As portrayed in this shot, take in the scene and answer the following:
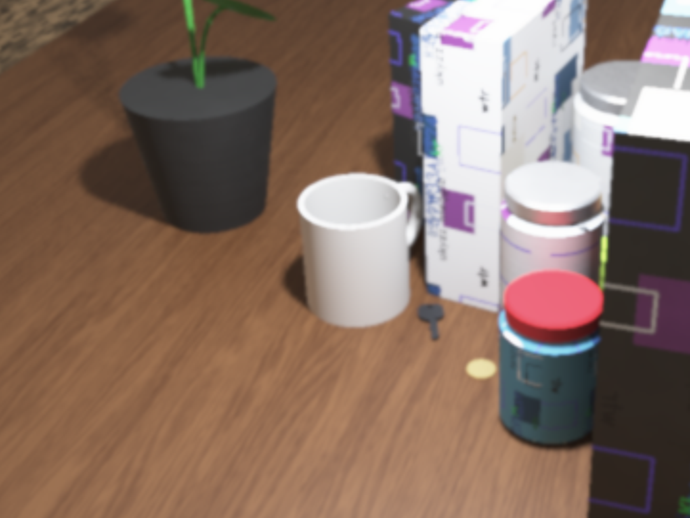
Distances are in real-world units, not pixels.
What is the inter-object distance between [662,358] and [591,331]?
11.5 centimetres

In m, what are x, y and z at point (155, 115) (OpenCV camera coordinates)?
(-0.151, -0.115, 0.929)

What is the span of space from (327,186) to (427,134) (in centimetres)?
10.2

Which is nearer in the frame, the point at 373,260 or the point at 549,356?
the point at 549,356

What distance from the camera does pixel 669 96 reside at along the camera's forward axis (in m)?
0.557

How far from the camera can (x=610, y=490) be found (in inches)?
25.54

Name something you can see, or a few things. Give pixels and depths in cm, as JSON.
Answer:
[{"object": "mug", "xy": [358, 257], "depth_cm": 83.6}, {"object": "jar", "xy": [549, 356], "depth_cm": 70.1}, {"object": "box", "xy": [495, 113], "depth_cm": 78.4}]

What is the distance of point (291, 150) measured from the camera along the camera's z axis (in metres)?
1.125

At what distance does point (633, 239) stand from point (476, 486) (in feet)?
0.754

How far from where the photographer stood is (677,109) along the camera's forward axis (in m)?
0.544

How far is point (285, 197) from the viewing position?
3.427 feet

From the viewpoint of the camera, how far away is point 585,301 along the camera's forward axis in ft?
2.329

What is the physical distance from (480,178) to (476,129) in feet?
0.129

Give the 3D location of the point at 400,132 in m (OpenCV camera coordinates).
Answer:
(0.047, -0.106, 0.957)

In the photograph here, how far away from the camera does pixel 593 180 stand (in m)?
0.751

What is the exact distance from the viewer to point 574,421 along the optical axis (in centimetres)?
73.0
